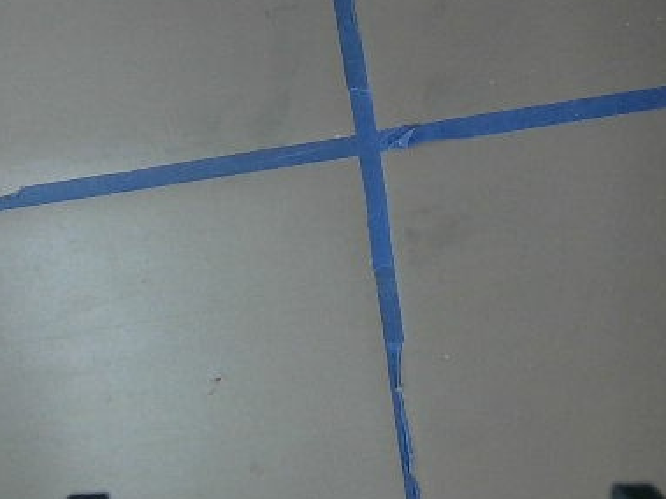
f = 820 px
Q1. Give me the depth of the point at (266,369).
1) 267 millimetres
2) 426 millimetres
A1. 2

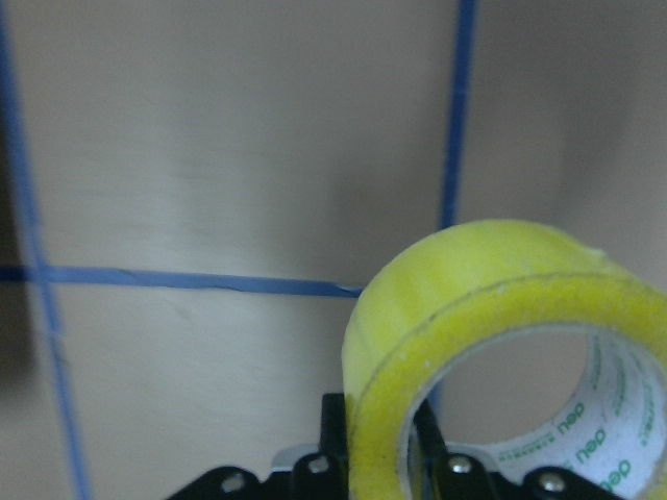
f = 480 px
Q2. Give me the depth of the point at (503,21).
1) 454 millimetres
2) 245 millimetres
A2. 2

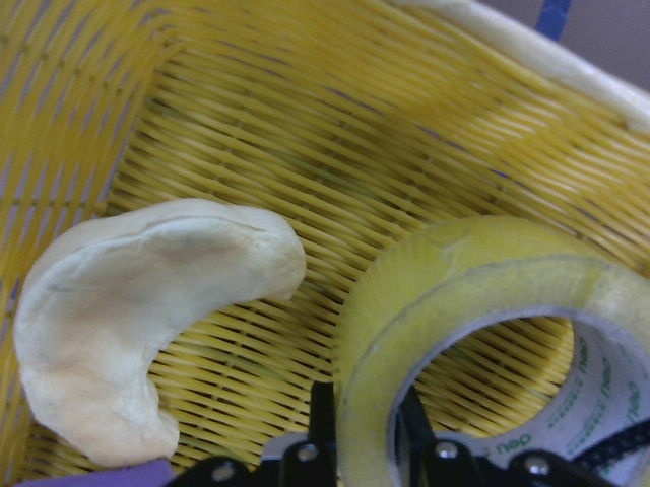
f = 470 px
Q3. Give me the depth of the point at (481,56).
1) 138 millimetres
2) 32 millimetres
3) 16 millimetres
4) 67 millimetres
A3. 1

